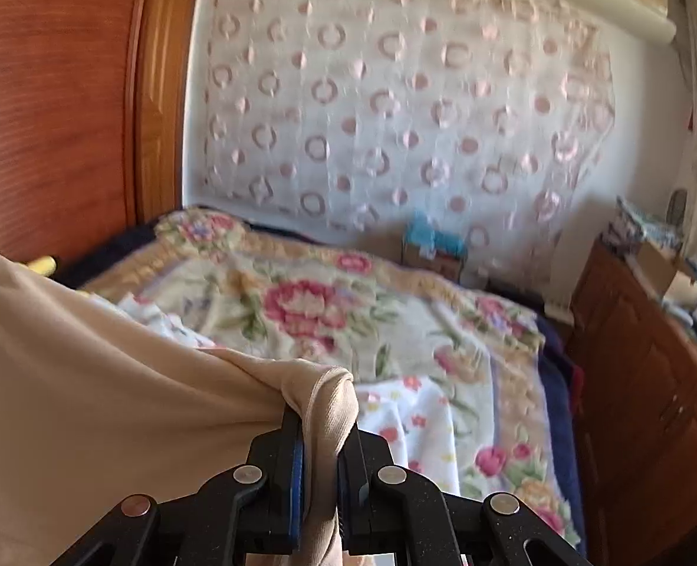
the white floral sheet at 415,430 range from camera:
0.62 metres
